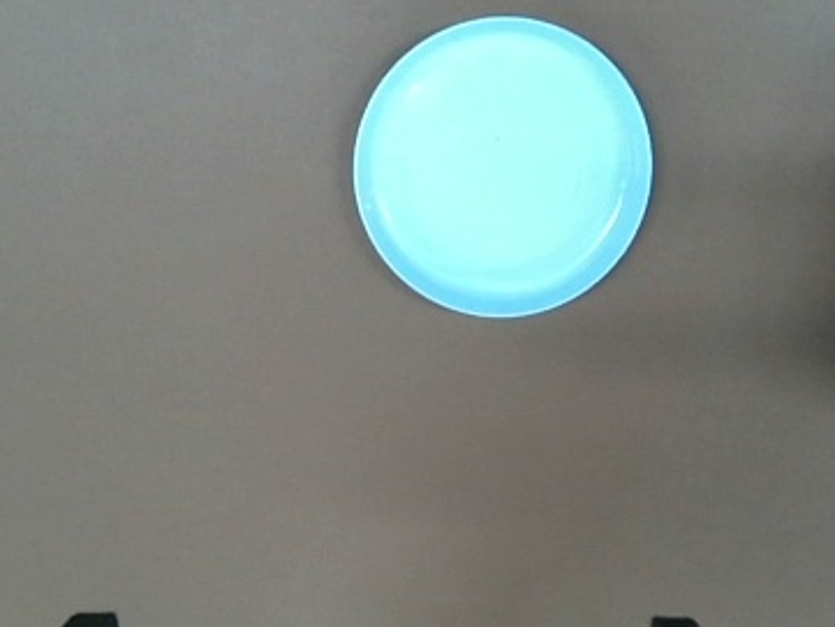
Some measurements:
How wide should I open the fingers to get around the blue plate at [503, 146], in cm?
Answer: Approx. 18.4 centimeters.
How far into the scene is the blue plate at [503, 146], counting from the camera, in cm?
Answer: Approx. 56.5 centimeters.
